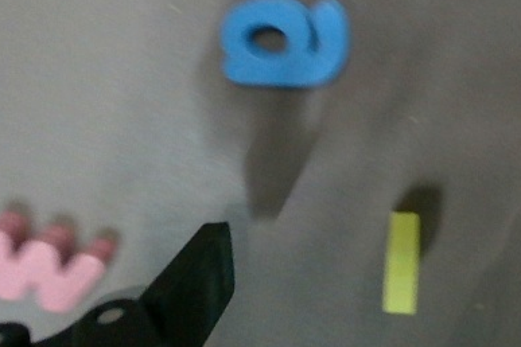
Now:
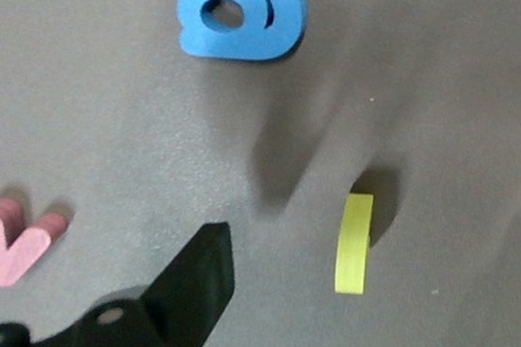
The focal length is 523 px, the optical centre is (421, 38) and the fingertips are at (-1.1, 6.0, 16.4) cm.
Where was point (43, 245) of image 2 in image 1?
[97, 272]
